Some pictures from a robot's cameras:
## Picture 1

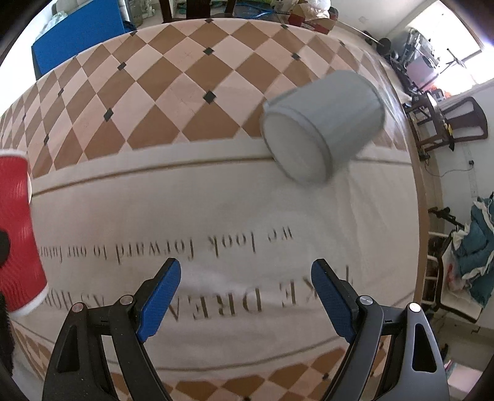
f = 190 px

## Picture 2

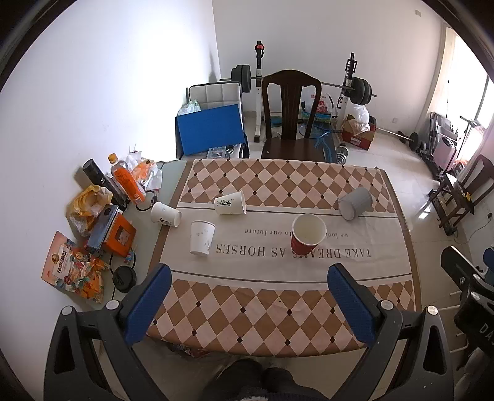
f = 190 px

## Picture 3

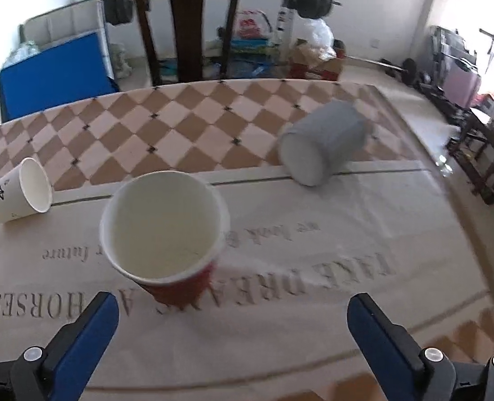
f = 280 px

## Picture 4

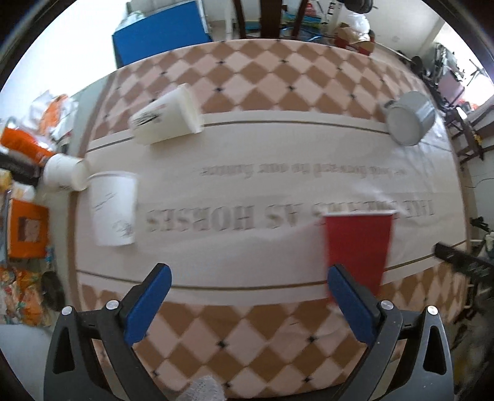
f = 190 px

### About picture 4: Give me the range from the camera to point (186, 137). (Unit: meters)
roughly 0.254 m

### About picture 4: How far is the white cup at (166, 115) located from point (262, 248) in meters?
roughly 0.201 m

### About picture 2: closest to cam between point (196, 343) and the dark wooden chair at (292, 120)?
point (196, 343)

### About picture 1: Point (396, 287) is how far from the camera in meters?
roughly 0.209 m

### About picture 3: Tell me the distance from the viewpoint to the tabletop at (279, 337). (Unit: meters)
roughly 0.237 m

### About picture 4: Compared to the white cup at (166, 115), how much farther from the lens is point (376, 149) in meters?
roughly 0.050 m

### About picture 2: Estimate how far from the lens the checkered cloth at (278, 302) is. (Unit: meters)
roughly 0.449 m

